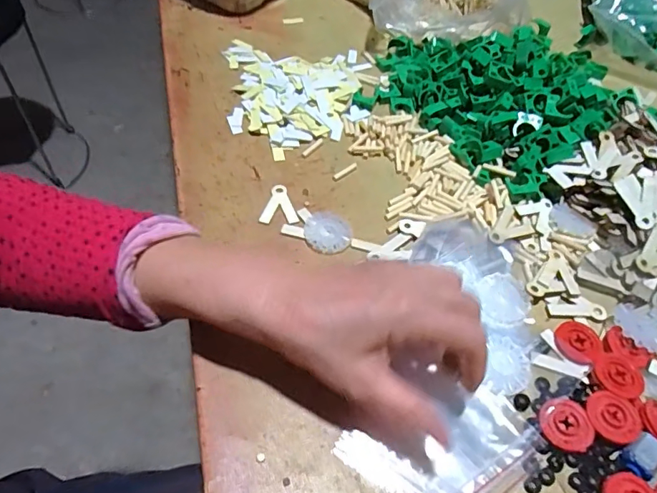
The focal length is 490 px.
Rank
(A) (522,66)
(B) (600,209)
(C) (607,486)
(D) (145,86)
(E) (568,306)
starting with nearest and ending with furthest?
(C) (607,486)
(E) (568,306)
(B) (600,209)
(A) (522,66)
(D) (145,86)

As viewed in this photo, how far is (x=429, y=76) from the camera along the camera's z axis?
0.52 meters

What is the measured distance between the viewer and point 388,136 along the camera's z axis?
1.576 ft

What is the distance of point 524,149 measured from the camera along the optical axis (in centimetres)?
45.4

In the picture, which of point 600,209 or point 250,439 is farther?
point 600,209

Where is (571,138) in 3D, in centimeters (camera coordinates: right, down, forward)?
(23.1, -10.3, 45.5)

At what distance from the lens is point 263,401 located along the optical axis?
0.32 metres

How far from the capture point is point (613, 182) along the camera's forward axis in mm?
418

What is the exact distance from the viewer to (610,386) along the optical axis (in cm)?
33.0

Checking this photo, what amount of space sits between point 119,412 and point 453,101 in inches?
35.22

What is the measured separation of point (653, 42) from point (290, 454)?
63.4 cm

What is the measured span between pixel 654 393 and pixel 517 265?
0.412 feet

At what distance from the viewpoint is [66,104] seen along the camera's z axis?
1.49 meters

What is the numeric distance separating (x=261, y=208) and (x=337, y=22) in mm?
329

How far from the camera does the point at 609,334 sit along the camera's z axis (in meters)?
0.35

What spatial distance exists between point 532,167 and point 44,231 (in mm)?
399

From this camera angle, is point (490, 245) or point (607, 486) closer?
point (607, 486)

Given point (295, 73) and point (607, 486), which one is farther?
point (295, 73)

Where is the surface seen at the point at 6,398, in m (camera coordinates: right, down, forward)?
(-0.635, 0.298, 1.002)

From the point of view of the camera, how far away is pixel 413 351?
344 mm

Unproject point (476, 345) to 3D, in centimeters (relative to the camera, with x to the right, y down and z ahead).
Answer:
(8.3, 5.5, 27.7)

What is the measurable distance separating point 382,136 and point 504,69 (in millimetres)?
140

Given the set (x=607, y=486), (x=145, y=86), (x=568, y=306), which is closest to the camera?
(x=607, y=486)
